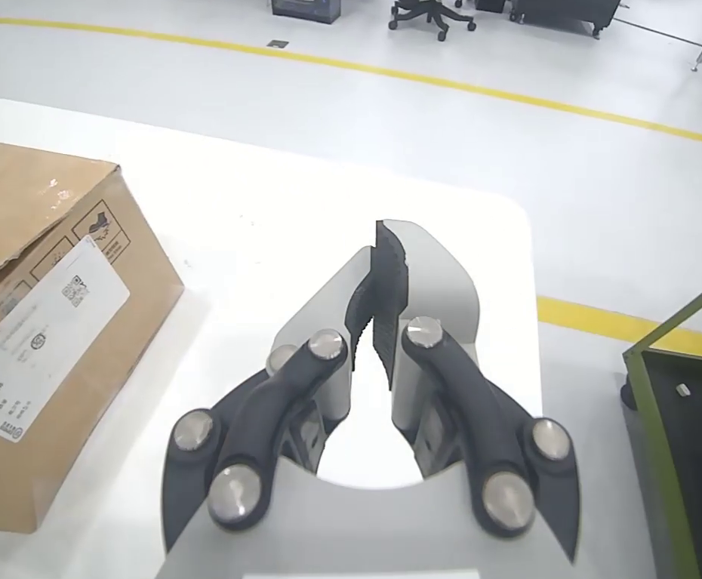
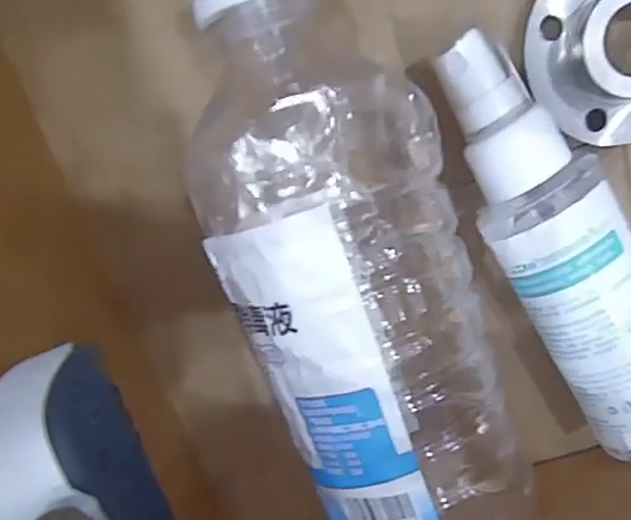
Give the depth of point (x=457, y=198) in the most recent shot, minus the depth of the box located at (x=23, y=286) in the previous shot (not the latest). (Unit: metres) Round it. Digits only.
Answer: -0.05
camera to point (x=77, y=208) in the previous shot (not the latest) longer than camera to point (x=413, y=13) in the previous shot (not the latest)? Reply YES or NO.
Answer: NO
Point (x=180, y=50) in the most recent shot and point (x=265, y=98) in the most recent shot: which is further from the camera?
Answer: point (x=180, y=50) in the most recent shot
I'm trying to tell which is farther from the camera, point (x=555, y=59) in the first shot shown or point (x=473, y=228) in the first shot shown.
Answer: point (x=555, y=59) in the first shot shown
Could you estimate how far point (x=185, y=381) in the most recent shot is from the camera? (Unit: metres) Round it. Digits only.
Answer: 0.22
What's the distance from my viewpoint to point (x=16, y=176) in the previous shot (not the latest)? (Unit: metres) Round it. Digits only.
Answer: 0.28
